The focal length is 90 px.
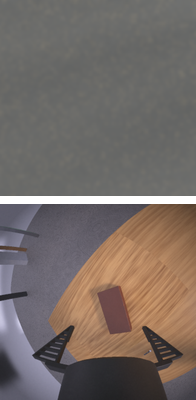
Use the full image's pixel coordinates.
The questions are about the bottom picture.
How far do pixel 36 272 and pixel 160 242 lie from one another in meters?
2.174

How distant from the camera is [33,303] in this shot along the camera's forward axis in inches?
74.58

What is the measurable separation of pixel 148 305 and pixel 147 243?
0.589 ft

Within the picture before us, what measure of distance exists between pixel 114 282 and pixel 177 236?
0.253 metres

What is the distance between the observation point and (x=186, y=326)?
0.174 meters

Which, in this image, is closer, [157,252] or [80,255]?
[157,252]

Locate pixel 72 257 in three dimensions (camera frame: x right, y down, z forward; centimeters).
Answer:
(-35.1, -58.9, 110.4)

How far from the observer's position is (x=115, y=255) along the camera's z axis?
245 mm

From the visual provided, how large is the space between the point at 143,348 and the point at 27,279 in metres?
2.833

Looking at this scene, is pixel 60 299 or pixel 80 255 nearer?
pixel 60 299

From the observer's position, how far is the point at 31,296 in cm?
190.8

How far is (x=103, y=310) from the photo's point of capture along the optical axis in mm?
264

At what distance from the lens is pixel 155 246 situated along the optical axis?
0.186 meters

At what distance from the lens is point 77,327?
0.364 metres

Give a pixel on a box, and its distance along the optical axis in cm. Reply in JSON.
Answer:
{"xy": [115, 310], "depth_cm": 24.8}

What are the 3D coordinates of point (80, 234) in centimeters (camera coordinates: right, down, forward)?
(-26.4, -91.5, 99.6)

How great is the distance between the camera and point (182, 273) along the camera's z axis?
0.533 ft

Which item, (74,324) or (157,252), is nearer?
(157,252)
